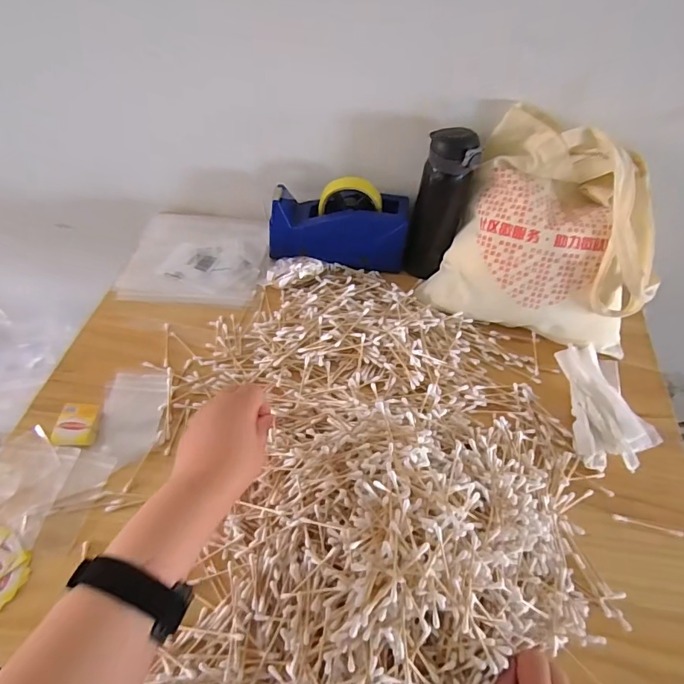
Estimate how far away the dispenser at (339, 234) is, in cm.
66.3
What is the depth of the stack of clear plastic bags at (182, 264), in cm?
69.3
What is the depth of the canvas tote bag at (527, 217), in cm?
57.5
